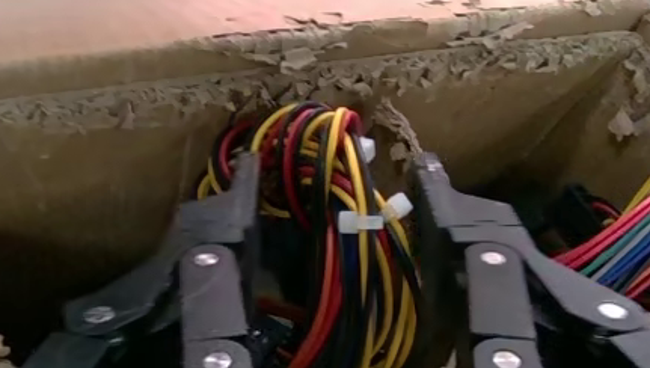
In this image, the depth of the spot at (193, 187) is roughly 0.20 m.
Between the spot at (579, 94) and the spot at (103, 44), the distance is 0.16 m.
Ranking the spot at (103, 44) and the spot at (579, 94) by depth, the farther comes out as the spot at (579, 94).
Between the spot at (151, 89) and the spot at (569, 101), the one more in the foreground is the spot at (151, 89).
